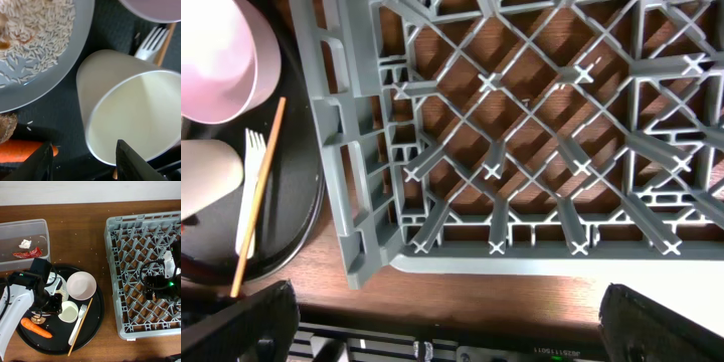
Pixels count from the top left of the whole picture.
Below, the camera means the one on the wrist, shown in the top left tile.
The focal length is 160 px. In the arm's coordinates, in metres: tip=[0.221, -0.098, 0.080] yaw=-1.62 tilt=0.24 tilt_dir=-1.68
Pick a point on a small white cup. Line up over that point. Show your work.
Small white cup: at (136, 115)
Where the gripper would land: (65, 85)
Error right in the image ~ 0.056 m
Error up in the image ~ -0.011 m
Image right, in the arm's axes = (cos(yaw), sin(yaw)) = (cos(-1.62), sin(-1.62)) = (-0.049, -0.999)
Image up, in the arm's axes = (-sin(yaw), cos(yaw)) = (0.999, -0.049)
Move = error right * image right + error up * image up = 0.056 * (-0.049, -0.999) + (-0.011) * (0.999, -0.049) = (-0.014, -0.055) m
New position = tip + move = (0.221, -0.098) + (-0.014, -0.055) = (0.207, -0.153) m
Length of the move = sqrt((-0.014)**2 + (-0.055)**2) = 0.057 m
Lined up before the move (within 0.02 m)? 0.057 >= 0.02, so no
